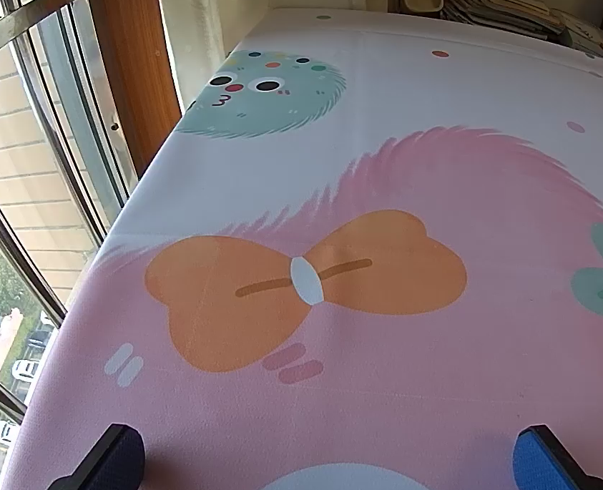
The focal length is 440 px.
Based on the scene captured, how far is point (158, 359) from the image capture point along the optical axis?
11.6 cm

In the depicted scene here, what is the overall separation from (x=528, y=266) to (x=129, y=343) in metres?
0.133

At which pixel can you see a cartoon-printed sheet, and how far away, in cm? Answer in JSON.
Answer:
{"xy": [418, 394], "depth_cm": 10.9}

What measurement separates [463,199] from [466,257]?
0.103 ft

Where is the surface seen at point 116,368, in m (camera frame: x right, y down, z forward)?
(-0.053, 0.033, 0.114)

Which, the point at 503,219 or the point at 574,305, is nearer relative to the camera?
the point at 574,305

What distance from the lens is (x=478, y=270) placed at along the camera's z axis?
14.1 centimetres

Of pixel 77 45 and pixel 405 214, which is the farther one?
pixel 77 45

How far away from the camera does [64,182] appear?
39.0cm

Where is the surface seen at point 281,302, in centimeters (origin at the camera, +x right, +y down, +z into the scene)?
(-0.6, 1.7, 12.9)

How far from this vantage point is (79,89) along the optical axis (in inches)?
16.17

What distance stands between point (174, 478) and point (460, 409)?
0.075m

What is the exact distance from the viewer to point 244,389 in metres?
0.110

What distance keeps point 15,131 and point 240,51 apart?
0.517 m

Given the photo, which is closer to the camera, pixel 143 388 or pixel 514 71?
pixel 143 388

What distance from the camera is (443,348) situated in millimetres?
120

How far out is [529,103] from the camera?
0.235 meters

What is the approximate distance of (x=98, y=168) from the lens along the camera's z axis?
0.475m
